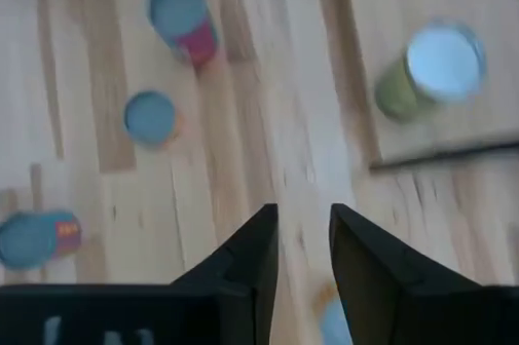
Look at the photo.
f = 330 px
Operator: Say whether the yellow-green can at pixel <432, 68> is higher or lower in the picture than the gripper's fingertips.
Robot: higher
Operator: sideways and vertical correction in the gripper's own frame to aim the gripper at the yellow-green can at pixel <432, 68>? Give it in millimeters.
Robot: right by 120 mm; up by 31 mm
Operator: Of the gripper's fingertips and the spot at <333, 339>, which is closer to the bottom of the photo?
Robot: the spot at <333, 339>
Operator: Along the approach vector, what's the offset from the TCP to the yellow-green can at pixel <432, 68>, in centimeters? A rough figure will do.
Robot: 19 cm
